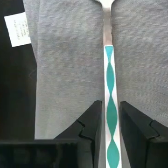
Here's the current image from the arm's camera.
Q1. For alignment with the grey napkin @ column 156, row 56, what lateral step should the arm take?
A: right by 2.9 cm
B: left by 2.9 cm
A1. A

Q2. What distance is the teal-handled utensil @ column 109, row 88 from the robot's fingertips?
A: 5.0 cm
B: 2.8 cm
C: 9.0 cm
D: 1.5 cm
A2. D

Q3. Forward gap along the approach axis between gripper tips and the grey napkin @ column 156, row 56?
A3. 1.1 cm

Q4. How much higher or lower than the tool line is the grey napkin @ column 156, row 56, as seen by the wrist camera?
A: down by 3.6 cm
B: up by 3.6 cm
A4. B

